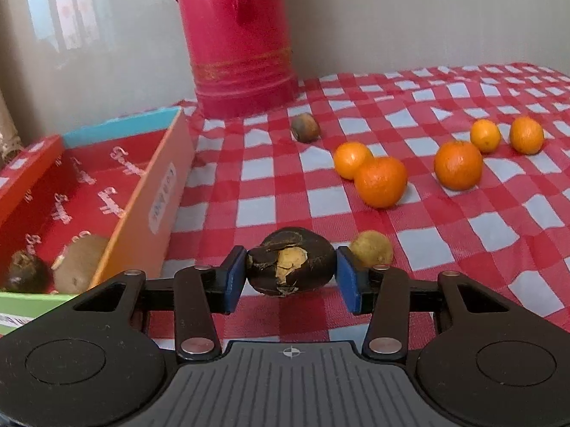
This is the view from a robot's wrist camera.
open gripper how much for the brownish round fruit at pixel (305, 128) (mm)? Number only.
29
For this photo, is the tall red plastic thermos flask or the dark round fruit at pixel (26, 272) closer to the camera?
dark round fruit
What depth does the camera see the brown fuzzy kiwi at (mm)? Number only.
153
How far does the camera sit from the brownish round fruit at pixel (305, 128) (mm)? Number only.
319
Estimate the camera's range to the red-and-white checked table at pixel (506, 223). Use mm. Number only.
194
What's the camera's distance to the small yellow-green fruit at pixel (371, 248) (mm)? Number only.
170
